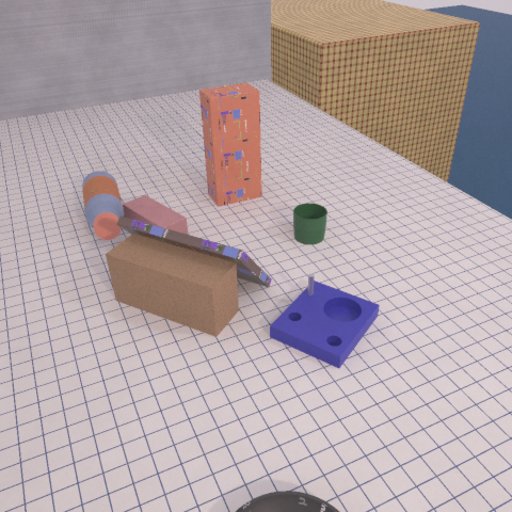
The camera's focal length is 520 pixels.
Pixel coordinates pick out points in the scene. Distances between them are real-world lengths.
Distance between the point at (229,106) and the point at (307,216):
6.4in
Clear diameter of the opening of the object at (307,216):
1.5in
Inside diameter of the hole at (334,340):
0.5in
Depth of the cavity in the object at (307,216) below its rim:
1.2in
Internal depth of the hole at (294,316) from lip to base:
0.3in
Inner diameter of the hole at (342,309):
1.4in
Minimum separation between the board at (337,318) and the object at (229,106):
8.3in
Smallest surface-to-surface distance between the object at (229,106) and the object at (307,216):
3.8in
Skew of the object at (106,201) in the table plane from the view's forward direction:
17 deg
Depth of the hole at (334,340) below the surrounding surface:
0.4in
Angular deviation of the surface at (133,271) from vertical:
0 deg
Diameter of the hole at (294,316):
0.5in
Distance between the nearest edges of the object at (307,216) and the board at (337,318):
3.4in
